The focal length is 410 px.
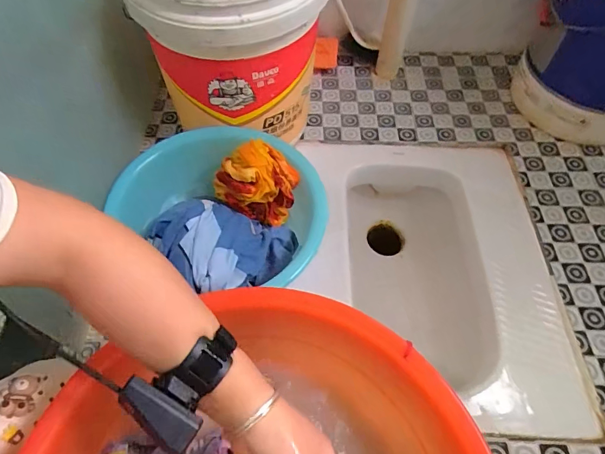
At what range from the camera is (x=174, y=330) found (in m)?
0.321

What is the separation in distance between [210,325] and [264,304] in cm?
14.2

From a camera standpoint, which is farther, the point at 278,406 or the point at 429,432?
the point at 429,432

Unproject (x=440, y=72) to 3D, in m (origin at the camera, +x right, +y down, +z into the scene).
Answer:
(0.298, -0.338, 0.914)

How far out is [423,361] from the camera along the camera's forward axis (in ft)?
1.421

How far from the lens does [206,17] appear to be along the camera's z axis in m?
0.495

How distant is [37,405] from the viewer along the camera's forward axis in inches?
18.72

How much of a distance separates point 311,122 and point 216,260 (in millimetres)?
423

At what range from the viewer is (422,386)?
44.3cm

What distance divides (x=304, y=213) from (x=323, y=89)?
1.156 feet

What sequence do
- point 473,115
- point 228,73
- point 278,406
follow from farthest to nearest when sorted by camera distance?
point 473,115 > point 228,73 > point 278,406

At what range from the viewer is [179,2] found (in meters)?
0.489

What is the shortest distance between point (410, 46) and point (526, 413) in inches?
30.17

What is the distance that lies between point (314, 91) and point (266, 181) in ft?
1.297

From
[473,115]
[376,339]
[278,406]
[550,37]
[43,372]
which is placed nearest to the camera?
[278,406]

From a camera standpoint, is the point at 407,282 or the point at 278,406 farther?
the point at 407,282

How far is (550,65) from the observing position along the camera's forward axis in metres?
0.777

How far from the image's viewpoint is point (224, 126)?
0.665 m

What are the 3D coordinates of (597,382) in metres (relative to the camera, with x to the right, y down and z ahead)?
(0.388, 0.205, 0.568)

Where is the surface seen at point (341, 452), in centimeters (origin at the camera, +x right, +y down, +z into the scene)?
(4.6, 27.3, 49.9)

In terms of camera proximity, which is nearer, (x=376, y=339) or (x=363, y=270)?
(x=376, y=339)

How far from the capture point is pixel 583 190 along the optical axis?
2.453 feet

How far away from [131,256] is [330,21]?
0.743m
